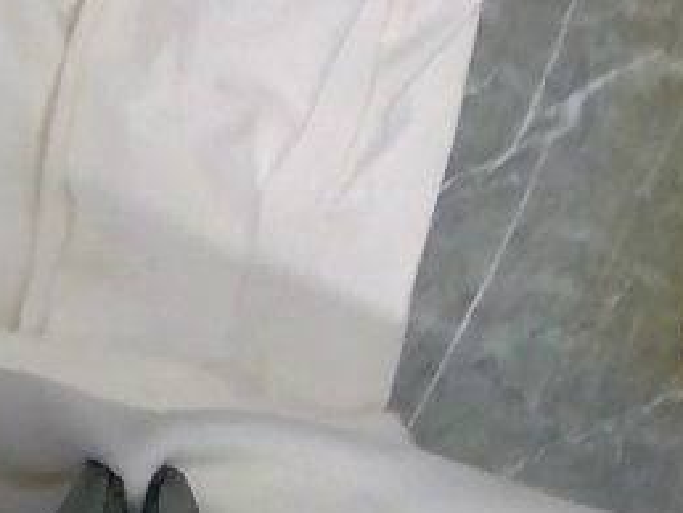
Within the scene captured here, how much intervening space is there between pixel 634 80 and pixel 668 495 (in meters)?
0.235

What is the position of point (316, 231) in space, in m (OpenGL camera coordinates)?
(-0.010, 0.009, -0.395)

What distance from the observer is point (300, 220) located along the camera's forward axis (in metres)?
0.389

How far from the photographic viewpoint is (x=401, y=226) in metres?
0.427

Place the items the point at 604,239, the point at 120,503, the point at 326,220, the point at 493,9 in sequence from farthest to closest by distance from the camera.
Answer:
the point at 604,239 > the point at 493,9 > the point at 326,220 > the point at 120,503

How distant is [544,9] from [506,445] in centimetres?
20.0

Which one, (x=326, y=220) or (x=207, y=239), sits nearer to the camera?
(x=207, y=239)

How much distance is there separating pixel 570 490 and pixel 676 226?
15.8cm

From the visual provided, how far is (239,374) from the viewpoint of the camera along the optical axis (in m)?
0.368

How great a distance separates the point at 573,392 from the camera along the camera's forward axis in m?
0.534

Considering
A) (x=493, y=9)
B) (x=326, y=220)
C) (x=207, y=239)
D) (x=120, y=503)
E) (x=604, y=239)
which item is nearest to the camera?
(x=120, y=503)

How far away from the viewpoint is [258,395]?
373 millimetres

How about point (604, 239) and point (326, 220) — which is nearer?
point (326, 220)

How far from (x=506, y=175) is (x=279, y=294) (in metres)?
0.149

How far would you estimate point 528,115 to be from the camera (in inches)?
19.41

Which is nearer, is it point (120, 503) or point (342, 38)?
point (120, 503)

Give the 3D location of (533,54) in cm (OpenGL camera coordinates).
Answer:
(8.4, 8.9, -49.3)

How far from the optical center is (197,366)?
35.2cm

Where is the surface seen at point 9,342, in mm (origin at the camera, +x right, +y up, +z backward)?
(-99, -25, -299)

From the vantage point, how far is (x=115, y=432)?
0.157 meters

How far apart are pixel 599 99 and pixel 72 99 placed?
296 mm

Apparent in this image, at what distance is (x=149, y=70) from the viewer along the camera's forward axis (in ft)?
1.125

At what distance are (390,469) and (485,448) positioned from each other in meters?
0.284
